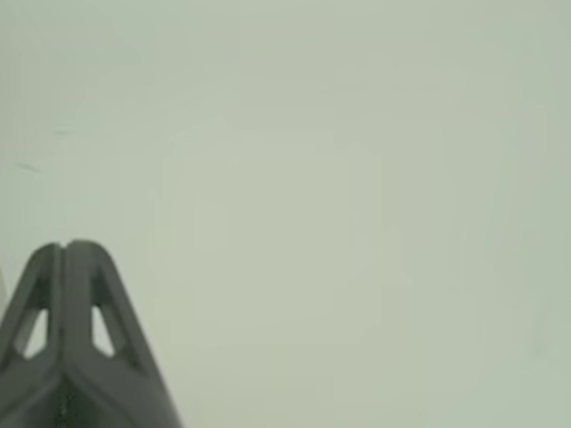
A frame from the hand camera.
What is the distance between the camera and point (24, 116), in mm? approximately 571 mm
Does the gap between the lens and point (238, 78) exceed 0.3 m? yes
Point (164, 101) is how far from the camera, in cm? approximately 58.9 cm
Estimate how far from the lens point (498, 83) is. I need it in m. approximately 0.607 m
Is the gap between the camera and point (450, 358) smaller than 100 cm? yes
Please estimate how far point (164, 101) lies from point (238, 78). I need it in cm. approximately 6.2 cm
